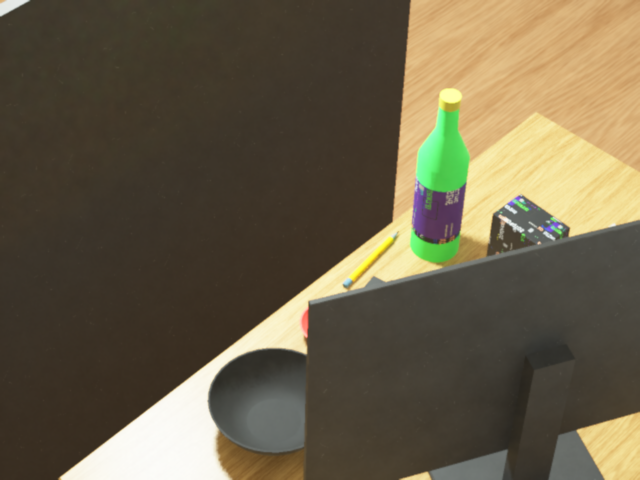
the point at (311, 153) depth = 269cm.
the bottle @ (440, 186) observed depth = 221cm.
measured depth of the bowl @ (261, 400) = 213cm.
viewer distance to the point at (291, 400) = 213cm.
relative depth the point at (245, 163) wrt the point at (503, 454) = 48cm.
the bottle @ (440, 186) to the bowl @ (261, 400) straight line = 41cm.
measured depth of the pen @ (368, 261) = 231cm.
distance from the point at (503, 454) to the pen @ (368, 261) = 40cm.
